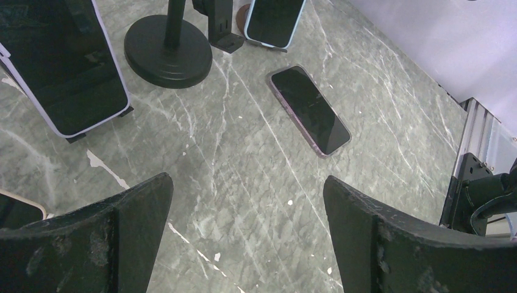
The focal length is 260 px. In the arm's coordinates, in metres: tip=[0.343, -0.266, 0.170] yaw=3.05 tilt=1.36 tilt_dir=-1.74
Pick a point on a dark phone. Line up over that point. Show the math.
Dark phone: at (299, 94)
Spot straight below the gripper: (199, 225)
Offset right in the picture ≈ 0.127 m
Offset up in the picture ≈ 0.200 m
Picture right, in the arm's axes = (cos(yaw), sin(yaw)) = (cos(3.05), sin(3.05)) = (-0.996, 0.091)
Picture up, in the arm's axes = (-sin(yaw), cos(yaw)) = (-0.091, -0.996)
Move = offset right · picture right + offset up · picture up = 0.127 · (-0.996, 0.091) + 0.200 · (-0.091, -0.996) = (-0.145, -0.188) m
Goal = tip + move = (0.343, -0.266) + (-0.145, -0.188) = (0.198, -0.454) m
Length of the move = √((-0.145)² + (-0.188)²) = 0.237 m
Lined up before moving (within 0.02 m)? 0.237 ≥ 0.02, so no
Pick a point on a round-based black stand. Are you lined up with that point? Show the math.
Round-based black stand: at (167, 49)
Spot straight below the gripper: (199, 225)
Offset right in the picture ≈ -0.068 m
Offset up in the picture ≈ 0.213 m
Picture right, in the arm's axes = (cos(yaw), sin(yaw)) = (cos(3.05), sin(3.05)) = (-0.996, 0.091)
Picture up, in the arm's axes = (-sin(yaw), cos(yaw)) = (-0.091, -0.996)
Move = offset right · picture right + offset up · picture up = -0.068 · (-0.996, 0.091) + 0.213 · (-0.091, -0.996) = (0.048, -0.218) m
Goal = tip + move = (0.343, -0.266) + (0.048, -0.218) = (0.391, -0.484) m
Length of the move = √(0.048² + (-0.218)²) = 0.223 m
Lined up (within 0.02 m)? 0.223 ≥ 0.02, so no
